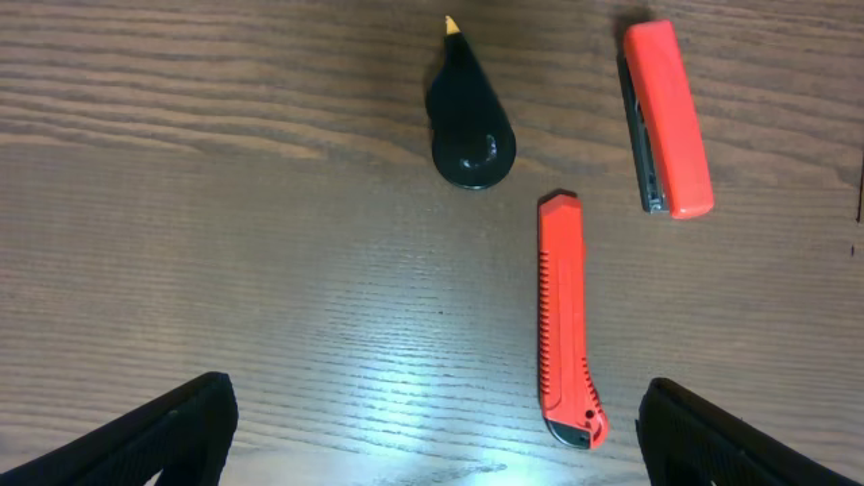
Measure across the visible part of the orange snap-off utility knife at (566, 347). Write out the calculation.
True size ≈ 14.4 cm
Edges: (548, 202), (579, 447)
Apparent size = sqrt((579 - 548)^2 + (447 - 202)^2) = 247 px
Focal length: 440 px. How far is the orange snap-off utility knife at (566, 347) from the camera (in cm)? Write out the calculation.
Distance from the camera = focal length * true size / apparent size = 440 * 14.4 / 247 = 25.7 cm
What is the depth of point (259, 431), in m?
0.274
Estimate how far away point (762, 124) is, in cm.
25.4
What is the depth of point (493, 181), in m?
0.245
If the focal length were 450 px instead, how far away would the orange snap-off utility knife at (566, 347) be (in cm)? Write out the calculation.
Distance from the camera = focal length * true size / apparent size = 450 * 14.4 / 247 = 26.2 cm
